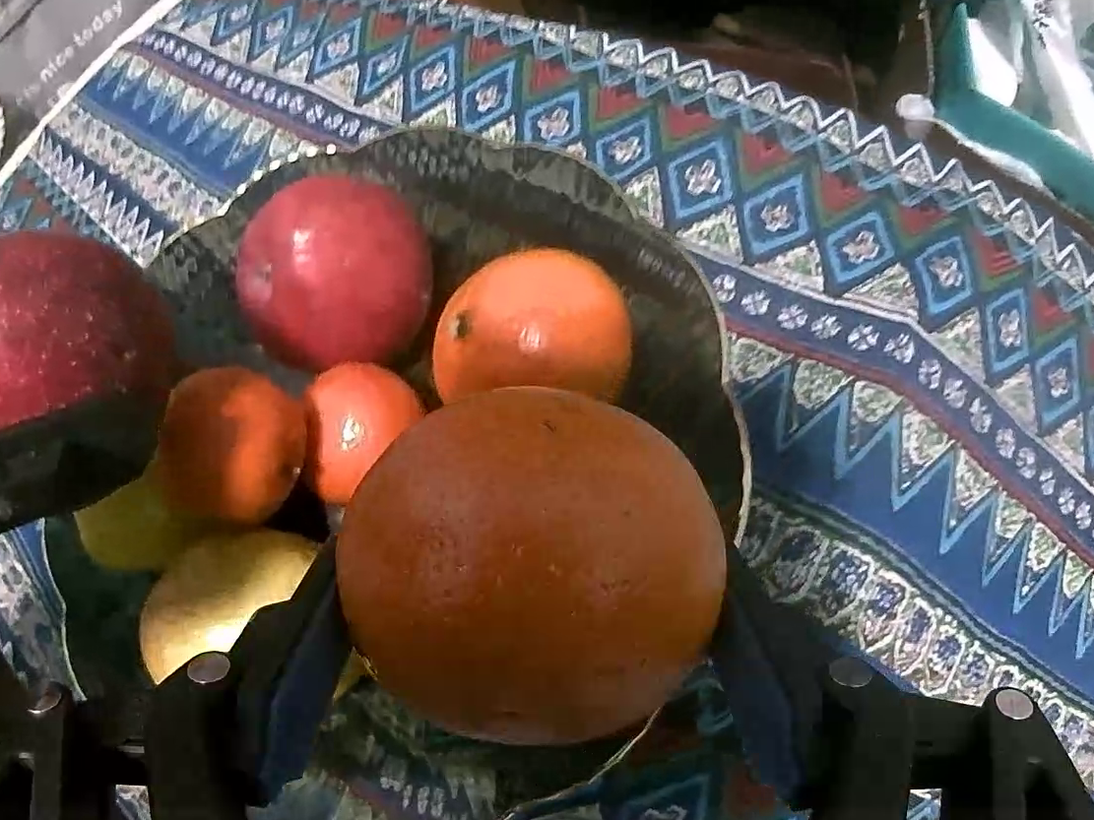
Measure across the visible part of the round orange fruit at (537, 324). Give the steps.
Real span ≈ 5.6 cm
Endpoints: (438, 325), (630, 324)
Span in the image = √((630 − 438)² + (325 − 324)²) = 192 px
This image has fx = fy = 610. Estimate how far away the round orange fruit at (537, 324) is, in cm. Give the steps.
Depth = focal length × real span ÷ span in the image = 610 × 5.6 ÷ 192 = 17.8 cm
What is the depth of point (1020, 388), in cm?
17.4
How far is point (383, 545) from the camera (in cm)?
8.6
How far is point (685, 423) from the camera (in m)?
0.16
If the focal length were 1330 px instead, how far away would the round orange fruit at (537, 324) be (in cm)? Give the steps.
Depth = focal length × real span ÷ span in the image = 1330 × 5.6 ÷ 192 = 38.8 cm
